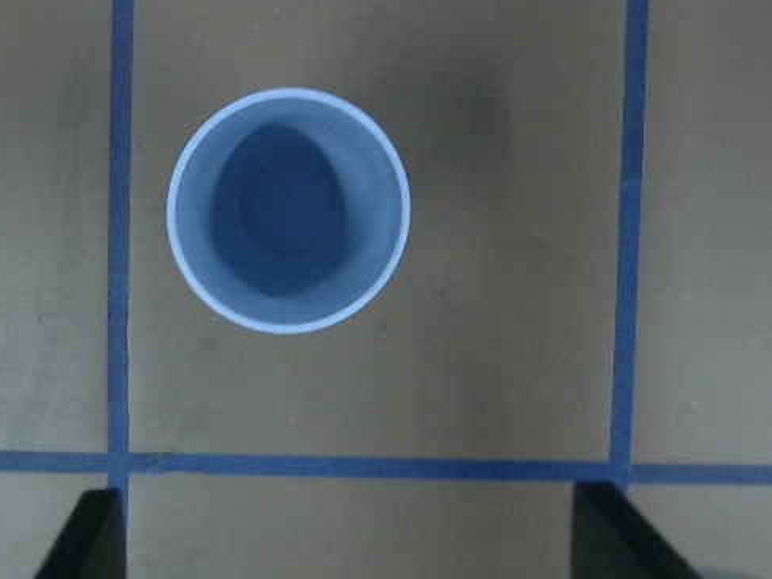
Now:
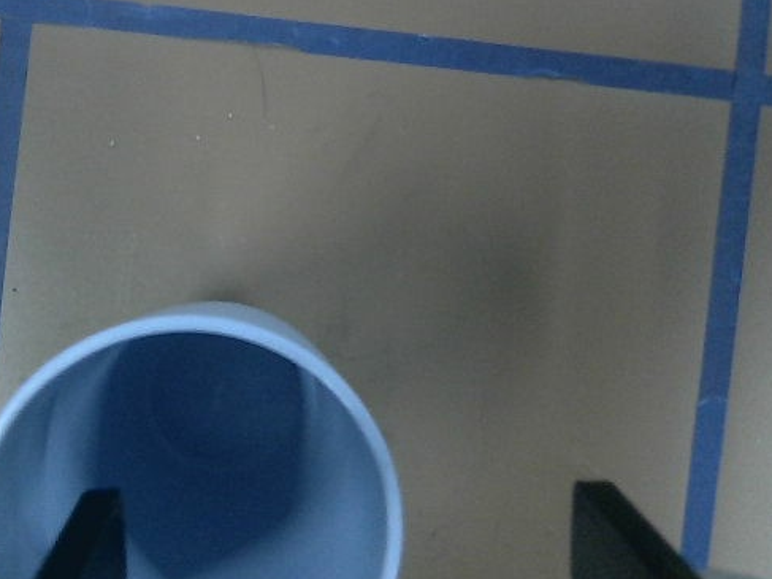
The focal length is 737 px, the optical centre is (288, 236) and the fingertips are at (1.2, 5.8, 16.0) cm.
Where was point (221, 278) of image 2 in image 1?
[279, 126]
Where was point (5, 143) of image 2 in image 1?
[123, 46]
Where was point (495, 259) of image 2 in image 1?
[469, 95]
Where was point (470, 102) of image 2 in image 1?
out of view
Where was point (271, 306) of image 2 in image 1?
[316, 142]
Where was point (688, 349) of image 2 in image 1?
[611, 148]
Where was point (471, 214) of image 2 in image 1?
[450, 66]
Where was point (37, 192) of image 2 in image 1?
[148, 78]
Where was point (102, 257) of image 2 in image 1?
[197, 119]
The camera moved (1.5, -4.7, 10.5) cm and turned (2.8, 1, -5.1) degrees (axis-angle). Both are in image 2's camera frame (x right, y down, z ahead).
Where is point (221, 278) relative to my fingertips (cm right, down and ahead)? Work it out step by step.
Match in image 1: (279, 126)
Lens distortion: small
With the camera's turn undone = (279, 126) rotated by (-2.8, -1, 5.1) degrees = (274, 162)
Parallax in y = 162 - 278 = -116 px
Pixels from centre = 162 - 236 = -74 px
Depth = (focal length × move down - pixels from centre × move ahead) / parallax = (737 × (-4.7) - (-74) × 10.5) / (-116) = (-3463.9 - (-777)) / (-116) = -2686.9 / (-116) = 23.2 cm
Right of the camera = (x - centre x) × depth / focal length = (221 - 288) × 23.2 / 737 = -2.1 cm
Down from the camera = (y - centre y) × depth / focal length = (278 - 236) × 23.2 / 737 = 1.3 cm
Offset = (right, down, depth) - fingertips = (-2.1, 1.3, 23.2) - (1.2, 5.8, 16.0) = (-3.3, -4.5, 7.2) cm
If I closed now, would that point be between the fingertips? no
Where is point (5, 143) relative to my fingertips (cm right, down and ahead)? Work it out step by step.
Match in image 1: (123, 46)
Lens distortion: small
With the camera's turn undone = (123, 46) rotated by (-2.8, -1, 5.1) degrees = (127, 69)
Parallax in x = 127 - 5 = 122 px
Pixels from centre = 127 - 288 = -161 px
Depth = (focal length × move right - pixels from centre × move ahead) / parallax = (737 × 1.5 - (-161) × 10.5) / 122 = (1105.5 - (-1690.5)) / 122 = 2796 / 122 = 22.9 cm
Right of the camera = (x - centre x) × depth / focal length = (5 - 288) × 22.9 / 737 = -8.8 cm
Down from the camera = (y - centre y) × depth / focal length = (143 - 236) × 22.9 / 737 = -2.9 cm
Offset = (right, down, depth) - fingertips = (-8.8, -2.9, 22.9) - (1.2, 5.8, 16.0) = (-10.0, -8.7, 6.9) cm
If I closed now, would that point be between the fingertips? no
